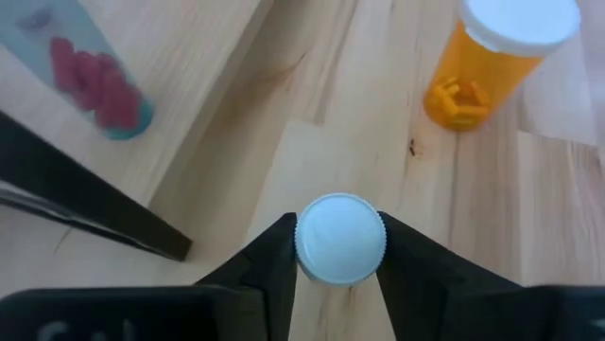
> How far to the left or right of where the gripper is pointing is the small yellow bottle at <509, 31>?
right by 7.0 centimetres
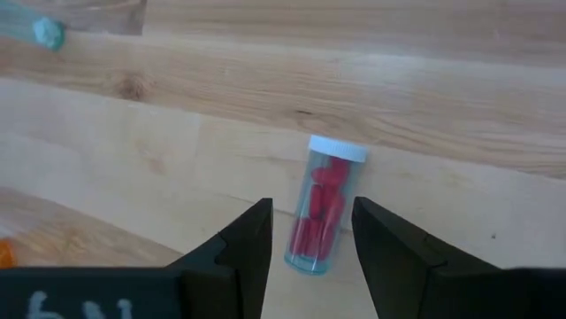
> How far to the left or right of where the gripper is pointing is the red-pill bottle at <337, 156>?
right by 1.1 centimetres
